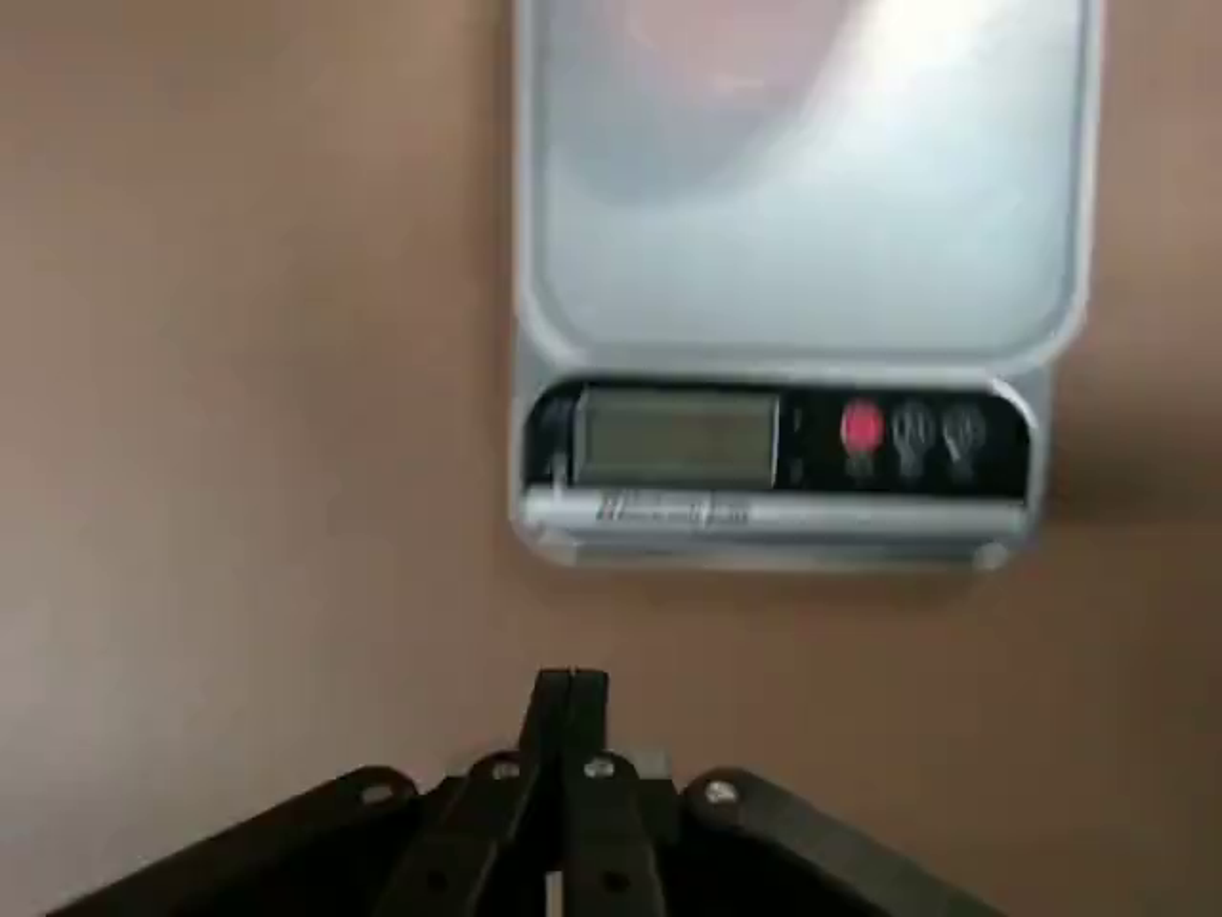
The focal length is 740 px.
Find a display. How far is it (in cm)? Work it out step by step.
Pixel: (638, 438)
Opposite edges: (575, 436), (774, 439)
Span in the image = sqrt((774 - 575)^2 + (439 - 436)^2) = 199 px
Physical span ≈ 5.4 cm
Distance from the camera = focal length * physical span / span in the image = 740 * 5.4 / 199 = 20.1 cm
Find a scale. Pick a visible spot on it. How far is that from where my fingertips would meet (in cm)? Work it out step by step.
Where the fingertips would meet: at (575, 709), depth ≈ 15.6 cm
Scale: at (804, 214), depth ≈ 18.5 cm
Ahead = object depth - fingertip depth = 18.5 - 15.6 = 2.9 cm
Right of the fingertips ≈ 5.6 cm
Down from the fingertips ≈ -11.4 cm
Total distance = sqrt(ahead^2 + right^2 + down^2) = sqrt(2.9^2 + 5.6^2 + (-11.4)^2) = 13.0 cm
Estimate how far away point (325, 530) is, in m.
0.223
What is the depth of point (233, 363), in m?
0.218
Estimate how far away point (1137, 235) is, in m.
0.224
